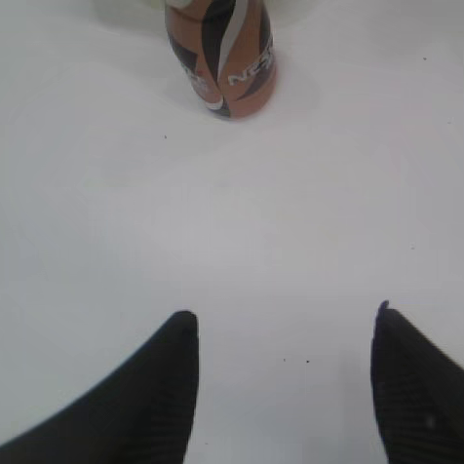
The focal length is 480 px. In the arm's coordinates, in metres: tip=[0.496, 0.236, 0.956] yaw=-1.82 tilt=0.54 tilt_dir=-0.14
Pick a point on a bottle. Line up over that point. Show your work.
Bottle: pixel (220, 38)
Spot straight below the gripper: (298, 317)
Gap right in the image ≈ -0.038 m
Gap up in the image ≈ 0.140 m
Image right, in the arm's axes = (cos(yaw), sin(yaw)) = (cos(-1.82), sin(-1.82)) = (-0.247, -0.969)
Image up, in the arm's axes = (-sin(yaw), cos(yaw)) = (0.969, -0.247)
Move = gap right · image right + gap up · image up = -0.038 · (-0.247, -0.969) + 0.140 · (0.969, -0.247) = (0.145, 0.002) m
Target = tip + move = (0.496, 0.236) + (0.145, 0.002) = (0.641, 0.238) m
Distance to move = √(0.145² + 0.002²) = 0.145 m
Lined up already (within 0.02 m)? 0.145 ≥ 0.02, so no
